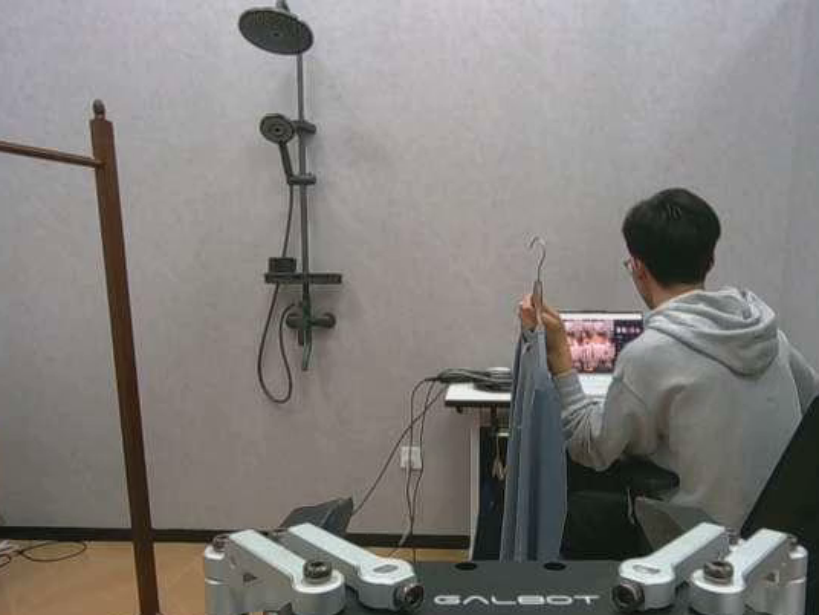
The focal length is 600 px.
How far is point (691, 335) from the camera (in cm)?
115.0
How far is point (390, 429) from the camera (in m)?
2.430
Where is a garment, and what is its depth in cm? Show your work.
Location: (712, 389)
Endpoints: (645, 457), (748, 292)
Span in pixels = √((748 − 645)² + (457 − 292)²) = 195 px
True span ≈ 39.7 cm
Distance from the camera = focal length × true span ÷ span in pixels = 600 × 39.7 ÷ 195 = 122.2 cm
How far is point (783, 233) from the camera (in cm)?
226.0
